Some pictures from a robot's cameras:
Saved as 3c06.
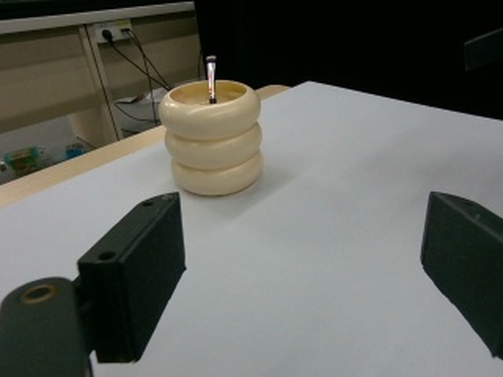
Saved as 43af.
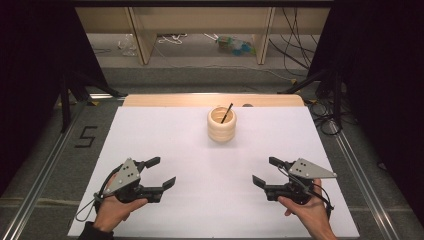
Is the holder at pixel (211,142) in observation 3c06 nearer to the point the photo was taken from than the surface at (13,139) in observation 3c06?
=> yes
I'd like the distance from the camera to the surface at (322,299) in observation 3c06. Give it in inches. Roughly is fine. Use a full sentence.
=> The surface at (322,299) in observation 3c06 appears at a camera distance of 10in.
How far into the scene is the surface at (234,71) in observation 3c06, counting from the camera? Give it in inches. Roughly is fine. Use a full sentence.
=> Judging by eye, the surface at (234,71) in observation 3c06 is 57in from the camera.
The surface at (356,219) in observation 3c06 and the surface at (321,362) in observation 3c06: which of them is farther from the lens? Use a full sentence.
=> Between the surface at (356,219) in observation 3c06 and the surface at (321,362) in observation 3c06, the more distant from the lens is the surface at (356,219) in observation 3c06.
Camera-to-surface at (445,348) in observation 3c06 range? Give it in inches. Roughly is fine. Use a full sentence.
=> The range from the camera to the surface at (445,348) in observation 3c06 is 8in.
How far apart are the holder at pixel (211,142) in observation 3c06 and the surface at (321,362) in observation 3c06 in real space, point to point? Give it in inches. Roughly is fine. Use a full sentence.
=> The distance from the holder at pixel (211,142) in observation 3c06 to the surface at (321,362) in observation 3c06 is 8in.
